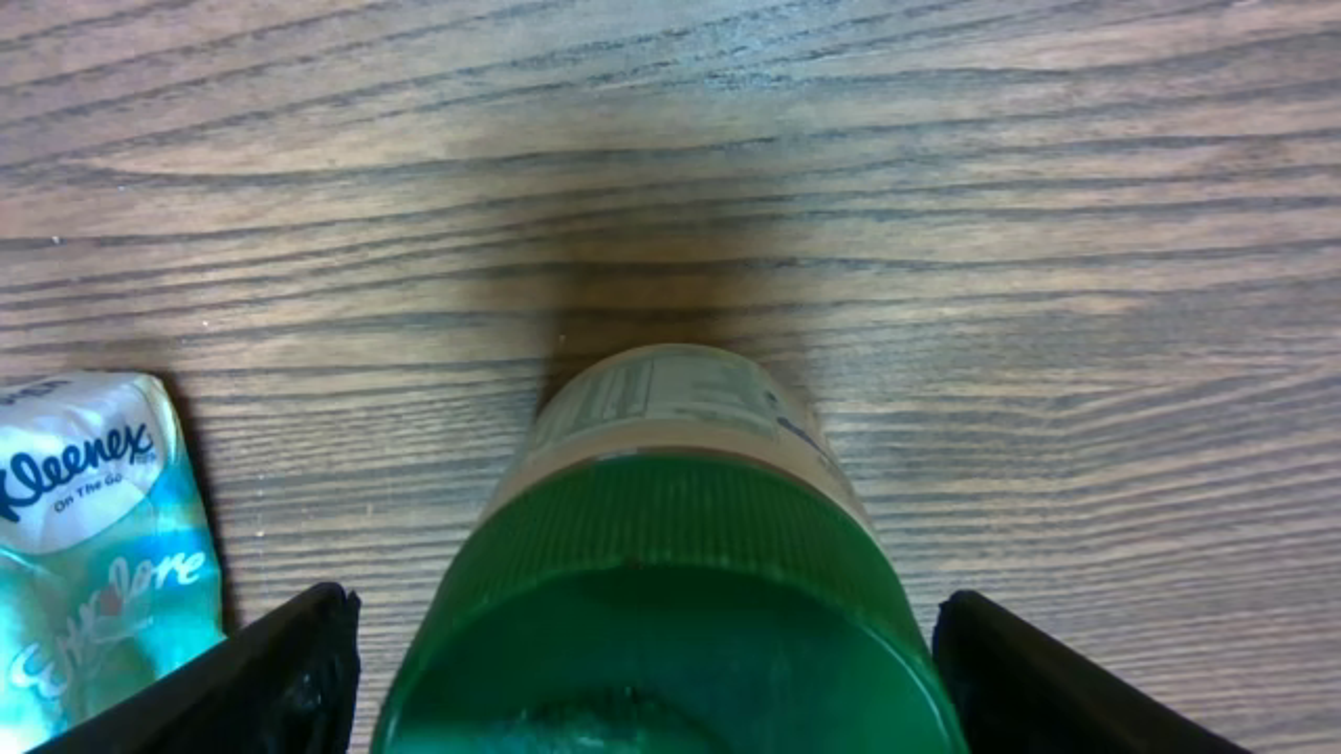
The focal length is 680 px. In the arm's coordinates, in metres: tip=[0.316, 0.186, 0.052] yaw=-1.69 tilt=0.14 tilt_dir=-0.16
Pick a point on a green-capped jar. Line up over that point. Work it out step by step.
Green-capped jar: pixel (673, 616)
Spot straight below the gripper: (663, 455)
Gap right in the image ~ 0.001 m
Gap up in the image ~ 0.019 m (measured in the arm's xy plane; from this camera angle, the point appears below the landing spot)
Image right, in the arm's axes = (cos(yaw), sin(yaw)) = (cos(-1.69), sin(-1.69)) = (-0.119, -0.993)
Image up, in the arm's axes = (-sin(yaw), cos(yaw)) = (0.993, -0.119)
Move = gap right * image right + gap up * image up = 0.001 * (-0.119, -0.993) + 0.019 * (0.993, -0.119) = (0.019, -0.003) m
Target = tip + move = (0.316, 0.186) + (0.019, -0.003) = (0.335, 0.183) m
Length of the move = sqrt(0.019**2 + (-0.003)**2) = 0.019 m
Lined up before moving (within 0.02 m)? 0.019 < 0.02, so yes
